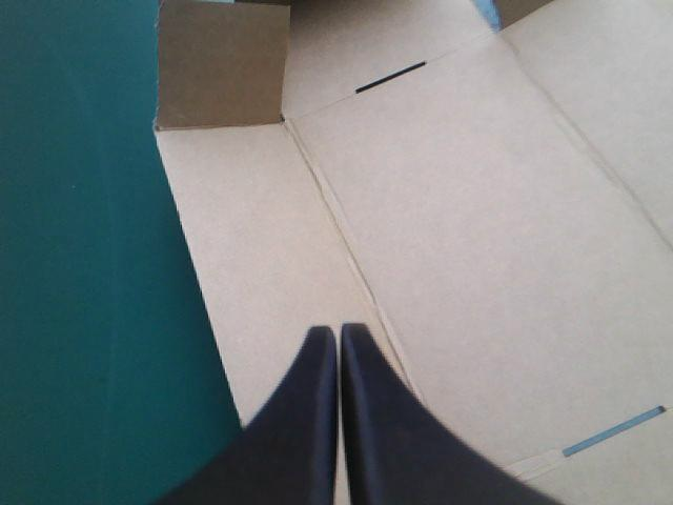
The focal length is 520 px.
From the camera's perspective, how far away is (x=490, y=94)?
0.373 m

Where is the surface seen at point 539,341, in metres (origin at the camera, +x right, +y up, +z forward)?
(0.117, -0.065, 0.295)

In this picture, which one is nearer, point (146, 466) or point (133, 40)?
point (146, 466)

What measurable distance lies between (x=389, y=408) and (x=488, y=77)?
0.344 m

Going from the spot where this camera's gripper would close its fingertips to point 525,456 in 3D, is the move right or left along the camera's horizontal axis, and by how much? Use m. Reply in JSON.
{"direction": "right", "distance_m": 0.099}

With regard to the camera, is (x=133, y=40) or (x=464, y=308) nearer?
(x=464, y=308)

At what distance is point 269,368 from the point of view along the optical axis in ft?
0.888

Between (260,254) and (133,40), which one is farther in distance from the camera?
(133,40)

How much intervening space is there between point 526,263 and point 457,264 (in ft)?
0.131

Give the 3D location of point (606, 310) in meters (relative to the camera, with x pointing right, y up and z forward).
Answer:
(0.155, -0.048, 0.296)

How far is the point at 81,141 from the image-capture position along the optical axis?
0.414m

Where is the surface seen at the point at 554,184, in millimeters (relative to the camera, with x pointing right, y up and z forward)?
(142, 27, 335)

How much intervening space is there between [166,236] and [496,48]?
0.906 ft

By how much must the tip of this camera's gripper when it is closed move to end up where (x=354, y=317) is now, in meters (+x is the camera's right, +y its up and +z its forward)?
(0.012, -0.022, 0.185)

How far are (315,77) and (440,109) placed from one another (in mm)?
101

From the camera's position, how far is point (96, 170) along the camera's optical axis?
1.309 ft

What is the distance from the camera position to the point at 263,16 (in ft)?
1.102

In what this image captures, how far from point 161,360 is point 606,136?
320 mm

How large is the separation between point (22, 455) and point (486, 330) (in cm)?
28.7

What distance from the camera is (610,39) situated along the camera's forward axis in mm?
375

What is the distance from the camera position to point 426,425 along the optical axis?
0.251 feet

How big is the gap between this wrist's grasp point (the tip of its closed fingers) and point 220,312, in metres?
0.175

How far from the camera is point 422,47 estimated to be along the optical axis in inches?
15.82

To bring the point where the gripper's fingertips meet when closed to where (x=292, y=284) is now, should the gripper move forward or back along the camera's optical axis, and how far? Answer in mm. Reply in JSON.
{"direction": "forward", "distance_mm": 185}

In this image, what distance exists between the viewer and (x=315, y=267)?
1.045ft
